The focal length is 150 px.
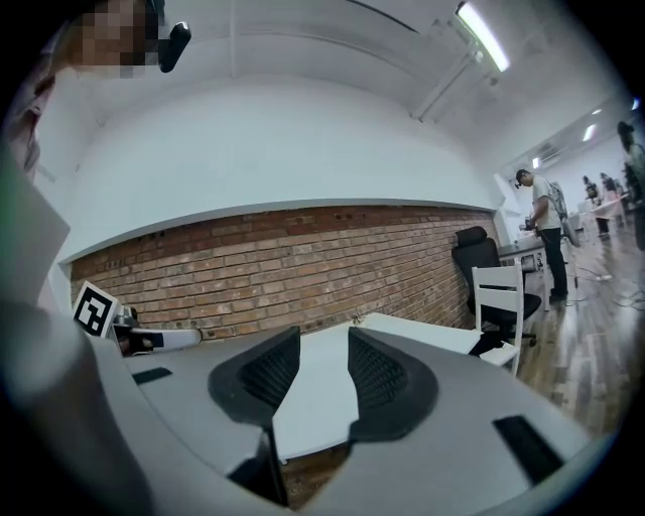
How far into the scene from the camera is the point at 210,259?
690mm

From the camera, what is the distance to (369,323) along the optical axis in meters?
0.701

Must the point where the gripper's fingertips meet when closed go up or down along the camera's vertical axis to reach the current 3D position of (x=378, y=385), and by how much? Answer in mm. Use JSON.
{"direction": "down", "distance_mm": 21}

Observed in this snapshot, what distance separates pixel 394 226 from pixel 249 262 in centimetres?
99.1

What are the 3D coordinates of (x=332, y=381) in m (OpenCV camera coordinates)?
(0.021, 0.331, 0.333)

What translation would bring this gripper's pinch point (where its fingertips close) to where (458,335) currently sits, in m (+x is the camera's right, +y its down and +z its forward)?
(0.417, 0.191, 0.238)

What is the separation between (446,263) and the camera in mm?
1146

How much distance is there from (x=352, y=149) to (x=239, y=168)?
74.1 centimetres

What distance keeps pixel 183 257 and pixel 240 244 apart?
33.2 centimetres

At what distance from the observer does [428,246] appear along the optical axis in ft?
3.666

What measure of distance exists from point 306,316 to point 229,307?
1.310ft

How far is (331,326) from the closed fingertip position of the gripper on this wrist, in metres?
0.753

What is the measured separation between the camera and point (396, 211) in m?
1.092

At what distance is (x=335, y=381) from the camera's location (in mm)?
331

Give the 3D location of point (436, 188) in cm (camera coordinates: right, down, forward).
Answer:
(101.8, -60.4, 112.6)

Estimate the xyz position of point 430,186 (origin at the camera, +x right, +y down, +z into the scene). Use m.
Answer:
(0.928, -0.600, 1.100)

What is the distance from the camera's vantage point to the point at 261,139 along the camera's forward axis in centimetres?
75.5

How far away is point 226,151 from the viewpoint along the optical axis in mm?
681

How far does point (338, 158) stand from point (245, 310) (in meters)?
1.029

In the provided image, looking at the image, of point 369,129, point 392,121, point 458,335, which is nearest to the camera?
point 458,335

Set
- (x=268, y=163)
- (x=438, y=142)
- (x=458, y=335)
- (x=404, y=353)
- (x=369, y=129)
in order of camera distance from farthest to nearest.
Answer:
1. (x=438, y=142)
2. (x=369, y=129)
3. (x=268, y=163)
4. (x=458, y=335)
5. (x=404, y=353)

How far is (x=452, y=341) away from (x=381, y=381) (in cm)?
46.9

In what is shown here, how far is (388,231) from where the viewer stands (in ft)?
3.363

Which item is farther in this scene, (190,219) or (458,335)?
(190,219)

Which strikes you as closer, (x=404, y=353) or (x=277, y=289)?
(x=404, y=353)

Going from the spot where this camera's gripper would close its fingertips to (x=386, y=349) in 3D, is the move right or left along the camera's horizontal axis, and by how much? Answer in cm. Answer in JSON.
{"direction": "right", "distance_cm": 4.1}

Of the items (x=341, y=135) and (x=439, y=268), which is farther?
(x=439, y=268)
